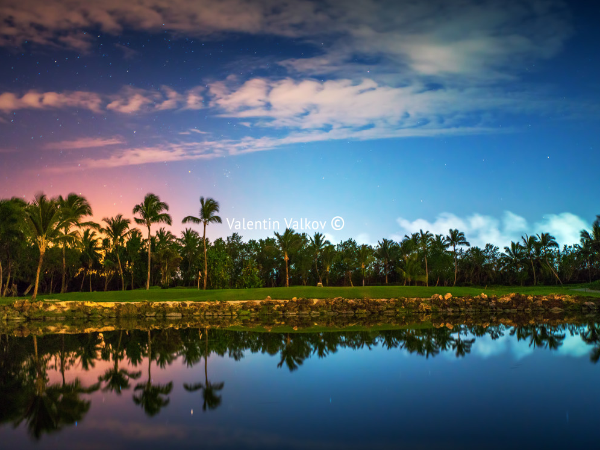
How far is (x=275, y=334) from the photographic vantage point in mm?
14457

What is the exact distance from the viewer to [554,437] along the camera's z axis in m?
4.98

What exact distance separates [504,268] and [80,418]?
83.1m

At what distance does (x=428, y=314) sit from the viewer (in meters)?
22.2

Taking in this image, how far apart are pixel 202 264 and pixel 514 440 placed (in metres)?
53.9

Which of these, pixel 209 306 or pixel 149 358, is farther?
pixel 209 306

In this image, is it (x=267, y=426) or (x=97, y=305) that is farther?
(x=97, y=305)

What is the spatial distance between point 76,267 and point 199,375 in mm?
56800

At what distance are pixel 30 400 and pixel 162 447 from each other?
3140 millimetres

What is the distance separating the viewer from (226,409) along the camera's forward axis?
605 centimetres

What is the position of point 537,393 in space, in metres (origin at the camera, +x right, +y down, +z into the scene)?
(3.45, 2.46, 6.76)

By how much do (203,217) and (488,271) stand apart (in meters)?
56.3

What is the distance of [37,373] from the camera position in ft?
27.9

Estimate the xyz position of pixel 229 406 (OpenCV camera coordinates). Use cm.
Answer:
(-97, 249, 624)

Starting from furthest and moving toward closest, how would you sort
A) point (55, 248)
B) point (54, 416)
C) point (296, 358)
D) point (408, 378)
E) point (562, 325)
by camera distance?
1. point (55, 248)
2. point (562, 325)
3. point (296, 358)
4. point (408, 378)
5. point (54, 416)

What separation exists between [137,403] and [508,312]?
2086 cm

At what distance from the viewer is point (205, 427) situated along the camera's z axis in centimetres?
533

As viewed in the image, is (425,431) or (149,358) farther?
(149,358)

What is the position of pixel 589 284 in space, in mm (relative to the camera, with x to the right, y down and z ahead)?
(34571, 7083, 55672)

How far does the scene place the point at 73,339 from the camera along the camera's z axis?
13627 millimetres

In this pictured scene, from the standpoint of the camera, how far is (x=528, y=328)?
1540 centimetres

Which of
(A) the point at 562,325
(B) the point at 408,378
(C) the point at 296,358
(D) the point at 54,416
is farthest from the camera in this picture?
(A) the point at 562,325

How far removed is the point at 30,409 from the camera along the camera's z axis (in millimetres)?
6087
